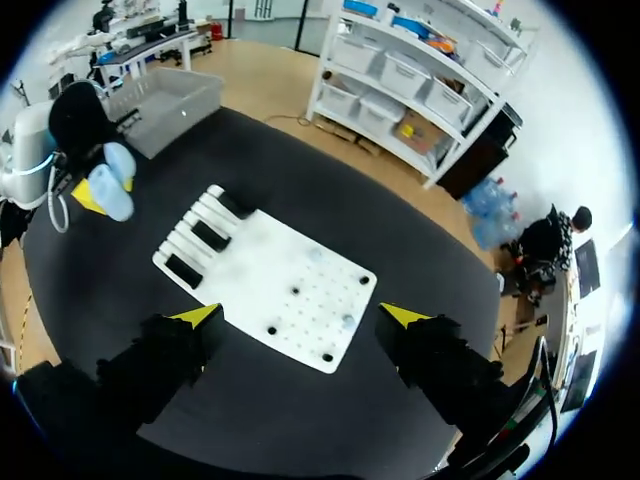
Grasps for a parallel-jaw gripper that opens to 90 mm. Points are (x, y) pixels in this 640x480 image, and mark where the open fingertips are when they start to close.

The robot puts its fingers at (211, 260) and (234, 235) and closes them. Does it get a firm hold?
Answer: Yes

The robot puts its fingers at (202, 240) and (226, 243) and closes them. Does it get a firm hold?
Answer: No

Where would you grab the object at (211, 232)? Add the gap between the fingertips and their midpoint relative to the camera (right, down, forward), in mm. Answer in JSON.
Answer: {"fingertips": [[204, 253], [222, 229]], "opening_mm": 43, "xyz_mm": [-128, 10, 268]}

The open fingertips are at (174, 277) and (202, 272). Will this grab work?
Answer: No

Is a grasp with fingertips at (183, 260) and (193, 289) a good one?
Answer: No

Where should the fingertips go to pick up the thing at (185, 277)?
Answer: [[179, 287], [196, 262]]

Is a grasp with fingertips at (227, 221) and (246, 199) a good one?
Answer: Yes

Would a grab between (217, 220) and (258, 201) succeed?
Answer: Yes

